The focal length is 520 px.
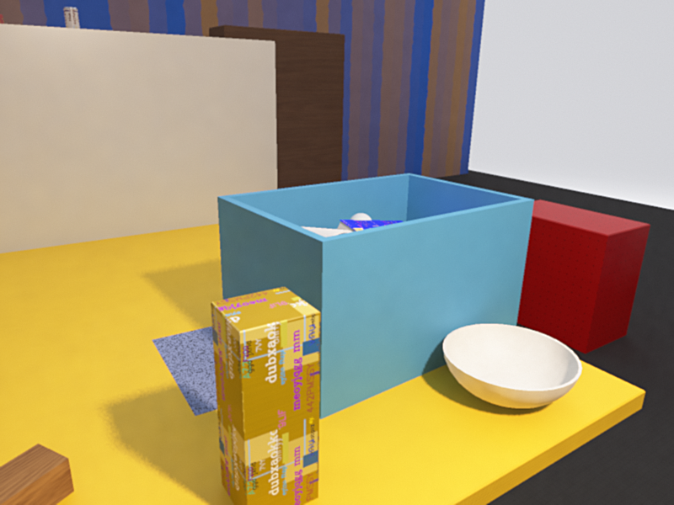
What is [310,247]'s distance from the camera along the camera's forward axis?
56.4 cm

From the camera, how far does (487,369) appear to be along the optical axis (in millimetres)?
718

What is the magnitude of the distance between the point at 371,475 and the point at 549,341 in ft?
1.08

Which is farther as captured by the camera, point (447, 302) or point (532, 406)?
point (447, 302)

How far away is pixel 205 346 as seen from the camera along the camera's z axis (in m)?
0.77

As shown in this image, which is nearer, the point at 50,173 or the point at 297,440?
the point at 297,440

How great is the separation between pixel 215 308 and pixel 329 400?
234 millimetres

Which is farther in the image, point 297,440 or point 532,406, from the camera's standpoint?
point 532,406

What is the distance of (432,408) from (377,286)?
0.557ft

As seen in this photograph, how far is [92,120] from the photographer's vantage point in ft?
3.88

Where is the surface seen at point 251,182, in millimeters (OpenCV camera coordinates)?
(-238, -196, 1447)

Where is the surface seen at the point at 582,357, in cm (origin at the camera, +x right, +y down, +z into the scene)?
(96.7, 41.3, 204.4)

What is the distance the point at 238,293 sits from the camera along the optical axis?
0.74 meters

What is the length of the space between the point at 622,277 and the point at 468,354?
1.64 meters

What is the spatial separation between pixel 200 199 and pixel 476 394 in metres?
0.97

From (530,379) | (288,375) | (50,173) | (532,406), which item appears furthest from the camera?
(50,173)

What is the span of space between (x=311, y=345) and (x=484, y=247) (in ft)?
1.21

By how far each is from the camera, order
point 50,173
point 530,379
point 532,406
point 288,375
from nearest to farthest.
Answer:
point 288,375
point 532,406
point 530,379
point 50,173

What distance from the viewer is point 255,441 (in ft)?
1.43

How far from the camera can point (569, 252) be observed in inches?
80.59

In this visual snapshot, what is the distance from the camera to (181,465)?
0.54 m

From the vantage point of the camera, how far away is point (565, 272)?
2.08 metres

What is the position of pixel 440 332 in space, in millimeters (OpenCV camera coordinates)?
(141, 109, 709)
